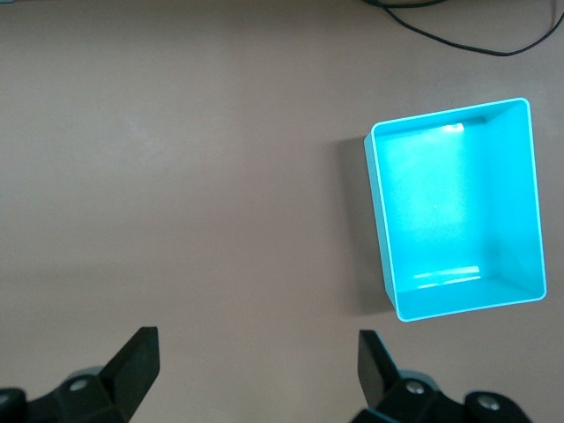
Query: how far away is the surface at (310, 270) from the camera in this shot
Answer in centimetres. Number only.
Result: 64.4
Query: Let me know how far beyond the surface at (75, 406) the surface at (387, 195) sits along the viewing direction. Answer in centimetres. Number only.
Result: 52.9
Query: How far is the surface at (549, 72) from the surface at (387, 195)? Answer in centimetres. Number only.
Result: 35.3
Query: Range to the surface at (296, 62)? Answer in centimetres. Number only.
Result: 60.4
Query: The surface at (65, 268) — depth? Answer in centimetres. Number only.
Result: 65.4
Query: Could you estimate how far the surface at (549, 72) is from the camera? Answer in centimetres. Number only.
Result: 59.6
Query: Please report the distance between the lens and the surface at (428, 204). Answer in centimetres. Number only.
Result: 62.4
